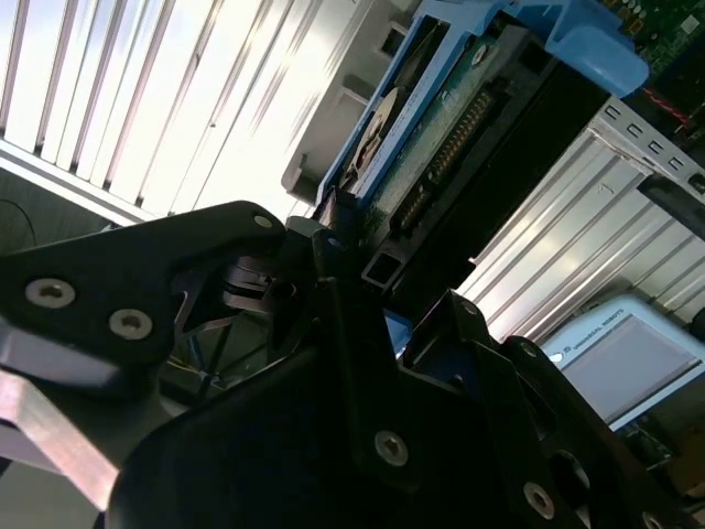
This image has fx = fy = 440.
> Depth of point (499,30) from the viewer? Report lengths in centimetres. Reply in plain English.
Measured from the camera, point (499,30) is 11.0 centimeters away.
> Which is farther from the spot the photo was taken from, point (530,461) or point (501,189)? Reply in plain English.
Of point (530,461) and point (501,189), the one sitting further away is point (501,189).
> Between point (269,78) and point (51,214), which is further from where the shot was taken? Reply in plain English.
Comparing how far point (51,214) and point (269,78) are from the camera, the farther is point (51,214).
> Could you work out the distance between point (116,317) and point (274,291)? Report lengths in centimetres. Reply in plain English.
Point (116,317) and point (274,291) are 4.8 centimeters apart.
> How far does the camera sit from point (116,317)? Report lengths in centimetres. Reply in plain English.
The estimated depth of point (116,317) from the camera is 7.0 centimeters.
> Where along the depth axis is point (274,291), counting from the camera? Report lengths in centimetres. Reply in plain English.
Point (274,291) sits 11.5 centimeters from the camera.
